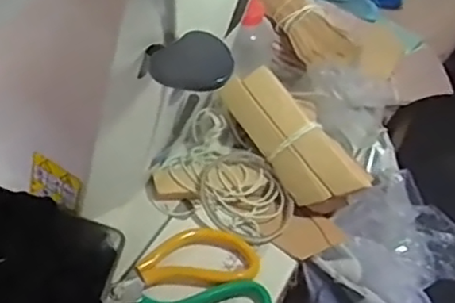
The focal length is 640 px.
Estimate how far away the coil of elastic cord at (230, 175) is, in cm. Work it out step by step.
Edges: (168, 148), (283, 228)
Physical size ≈ 13.0 cm
Apparent size = √((283 - 168)² + (228 - 148)²) = 140 px
Depth = focal length · physical size / apparent size = 640 · 13.0 / 140 = 59.4 cm
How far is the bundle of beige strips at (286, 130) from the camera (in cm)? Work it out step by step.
Edges: (232, 78), (345, 198)
Physical size ≈ 15.1 cm
Apparent size = √((345 - 232)² + (198 - 78)²) = 165 px
Depth = focal length · physical size / apparent size = 640 · 15.1 / 165 = 58.6 cm
